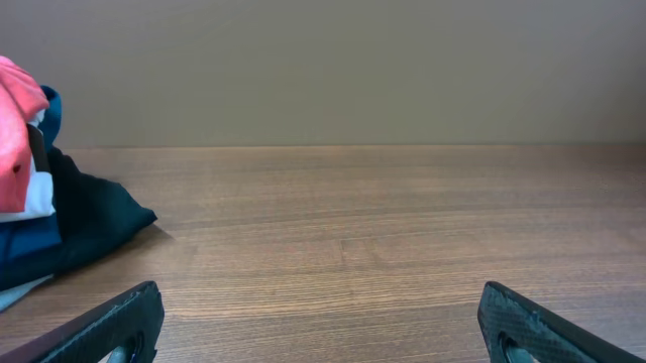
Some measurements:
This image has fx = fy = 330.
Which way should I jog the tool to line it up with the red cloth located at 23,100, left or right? Left
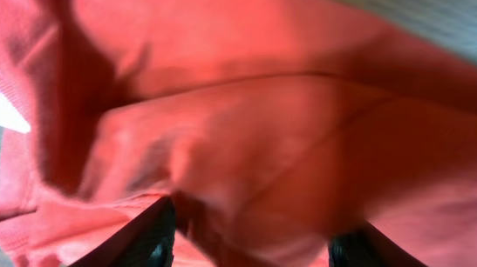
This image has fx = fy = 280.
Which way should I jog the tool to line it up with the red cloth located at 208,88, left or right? Left
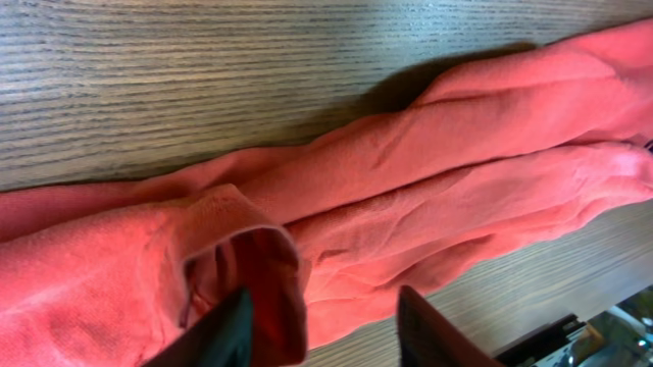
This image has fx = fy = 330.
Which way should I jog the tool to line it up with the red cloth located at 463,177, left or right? Right
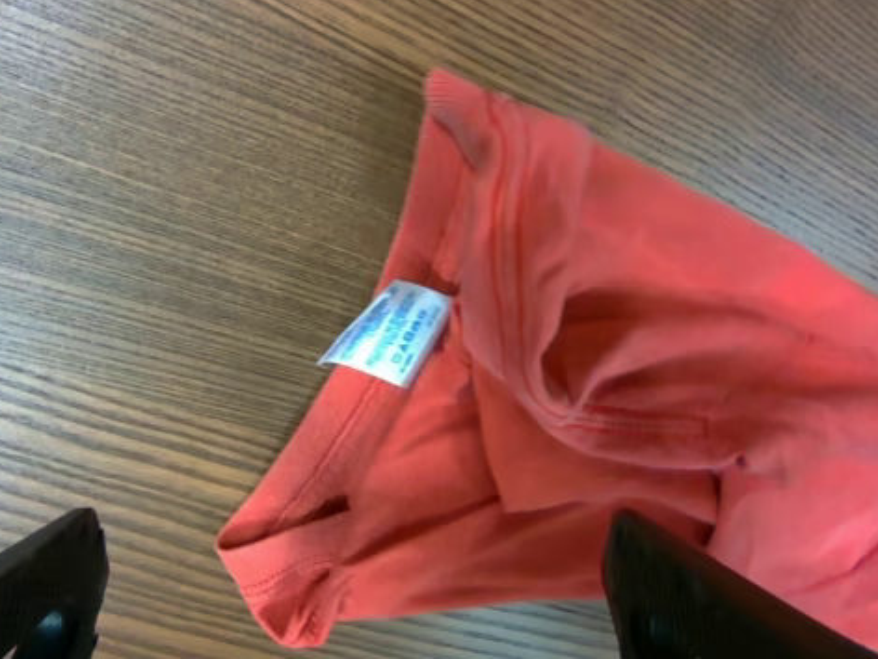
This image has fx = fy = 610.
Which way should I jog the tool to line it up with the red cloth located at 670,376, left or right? Right
